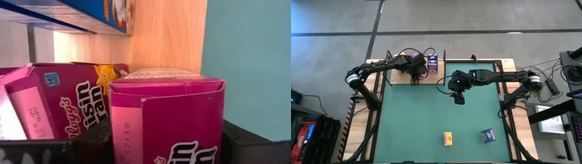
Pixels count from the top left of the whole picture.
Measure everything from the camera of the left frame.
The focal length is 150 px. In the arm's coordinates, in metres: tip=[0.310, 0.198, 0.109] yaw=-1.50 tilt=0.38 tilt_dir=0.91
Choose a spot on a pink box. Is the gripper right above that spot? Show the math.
Pink box: at (168, 119)
Where the gripper would land: (160, 109)
Offset right in the image ≈ 0.015 m
Offset up in the image ≈ 0.012 m, ignoring height (the point only appears below the landing spot because of the viewpoint)
Image right, in the arm's axes = (cos(yaw), sin(yaw)) = (cos(-1.50), sin(-1.50)) = (0.071, -0.997)
Image up, in the arm's axes = (-sin(yaw), cos(yaw)) = (0.997, 0.071)
Move = offset right × image right + offset up × image up = 0.015 × (0.071, -0.997) + 0.012 × (0.997, 0.071) = (0.013, -0.014) m
New position = tip + move = (0.310, 0.198) + (0.013, -0.014) = (0.323, 0.184) m
Length of the move = √(0.013² + (-0.014)²) = 0.019 m
Lined up (within 0.02 m)? 0.019 < 0.02, so yes
